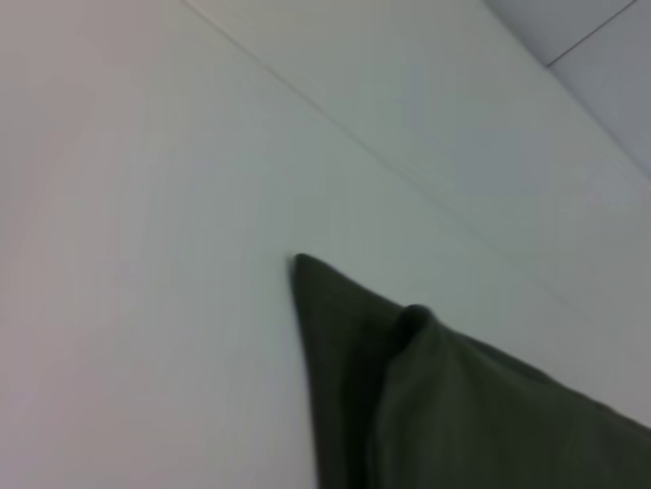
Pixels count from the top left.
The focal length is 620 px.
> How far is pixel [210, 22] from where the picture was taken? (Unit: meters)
0.321 m
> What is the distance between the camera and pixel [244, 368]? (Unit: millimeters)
215 mm
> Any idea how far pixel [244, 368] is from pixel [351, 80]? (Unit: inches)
10.0 in
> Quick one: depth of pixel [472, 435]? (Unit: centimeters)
28.4 cm
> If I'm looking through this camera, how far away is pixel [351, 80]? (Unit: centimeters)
41.2 cm
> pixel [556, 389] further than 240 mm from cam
yep
